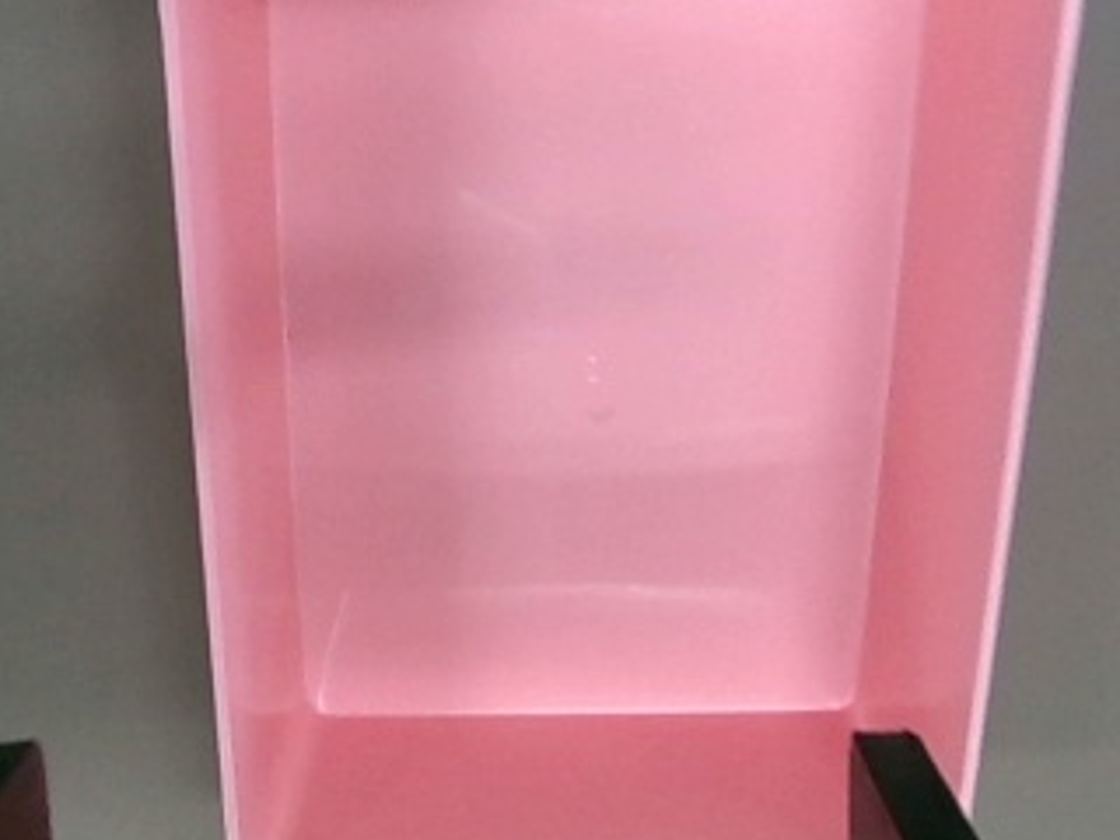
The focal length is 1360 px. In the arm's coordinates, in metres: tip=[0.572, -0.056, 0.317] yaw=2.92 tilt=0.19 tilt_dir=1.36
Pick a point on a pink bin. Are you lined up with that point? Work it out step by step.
Pink bin: pixel (985, 330)
Where the gripper would land: (495, 164)
Error right in the picture ≈ 0.149 m
Error up in the picture ≈ -0.037 m
Picture right, in the arm's axes = (cos(yaw), sin(yaw)) = (cos(2.92), sin(2.92)) = (-0.976, 0.220)
Picture up, in the arm's axes = (-sin(yaw), cos(yaw)) = (-0.220, -0.976)
Move = error right · picture right + error up · picture up = 0.149 · (-0.976, 0.220) + (-0.037) · (-0.220, -0.976) = (-0.137, 0.069) m
New position = tip + move = (0.572, -0.056) + (-0.137, 0.069) = (0.435, 0.013) m
Length of the move = √((-0.137)² + 0.069²) = 0.153 m
Lined up (within 0.02 m)? 0.153 ≥ 0.02, so no
